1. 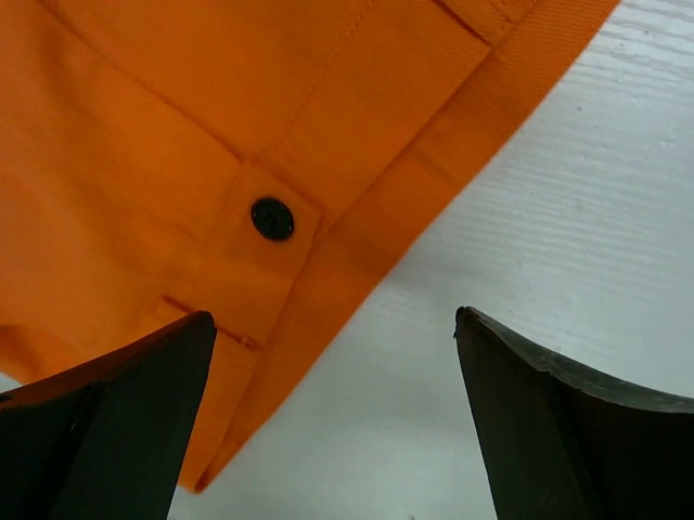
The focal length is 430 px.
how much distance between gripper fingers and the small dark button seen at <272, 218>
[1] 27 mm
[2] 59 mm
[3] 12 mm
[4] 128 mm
[2]
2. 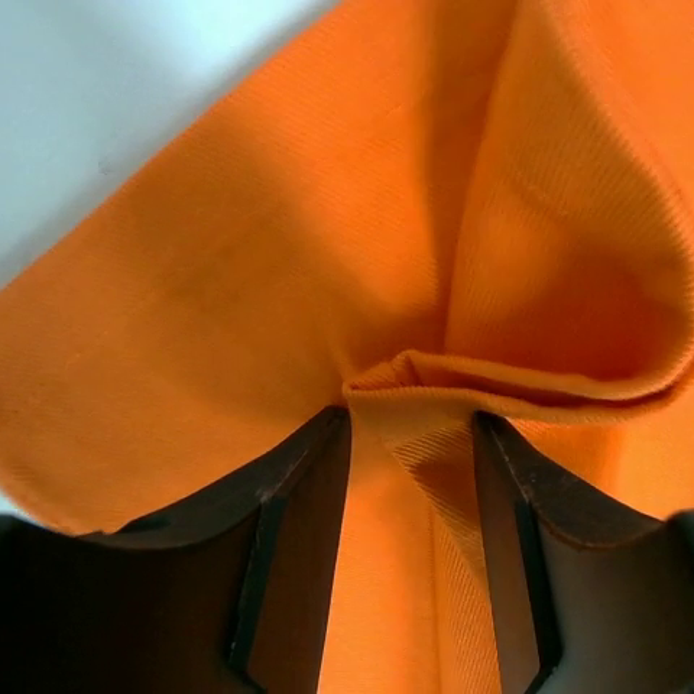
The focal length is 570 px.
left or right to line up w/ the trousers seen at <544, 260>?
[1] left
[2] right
[2]
